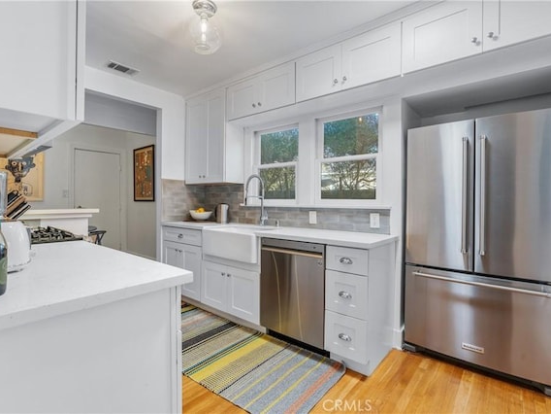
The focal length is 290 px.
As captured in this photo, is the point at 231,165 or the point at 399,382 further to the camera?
the point at 231,165

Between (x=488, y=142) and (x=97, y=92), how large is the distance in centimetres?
349

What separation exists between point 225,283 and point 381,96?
211cm

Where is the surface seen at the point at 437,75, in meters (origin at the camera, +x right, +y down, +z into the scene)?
(1.11, -0.91, 2.07)

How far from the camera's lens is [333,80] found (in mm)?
2394

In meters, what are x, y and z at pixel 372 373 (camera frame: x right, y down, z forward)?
(0.65, 1.11, 1.98)

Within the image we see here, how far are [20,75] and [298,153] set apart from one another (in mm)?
2560

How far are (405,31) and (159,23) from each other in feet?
5.84

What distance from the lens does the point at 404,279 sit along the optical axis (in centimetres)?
235

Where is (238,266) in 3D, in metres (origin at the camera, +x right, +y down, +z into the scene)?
(-0.34, 0.53, 2.62)

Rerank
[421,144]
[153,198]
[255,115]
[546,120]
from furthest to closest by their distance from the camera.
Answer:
[153,198] → [255,115] → [421,144] → [546,120]

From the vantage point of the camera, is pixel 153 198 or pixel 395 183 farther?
pixel 153 198

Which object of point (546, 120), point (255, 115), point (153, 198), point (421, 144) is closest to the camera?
point (546, 120)

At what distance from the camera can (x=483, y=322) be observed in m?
1.96

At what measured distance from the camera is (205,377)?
1.89 metres

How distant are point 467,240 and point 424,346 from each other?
0.84 meters

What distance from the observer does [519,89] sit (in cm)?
214

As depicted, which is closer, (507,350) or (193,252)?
(507,350)

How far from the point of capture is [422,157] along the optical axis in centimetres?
220

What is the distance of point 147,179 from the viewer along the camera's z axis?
17.5 feet

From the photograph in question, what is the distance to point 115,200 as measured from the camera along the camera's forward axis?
584 cm

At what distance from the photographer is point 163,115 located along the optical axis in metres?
3.57

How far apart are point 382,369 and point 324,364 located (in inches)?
15.4
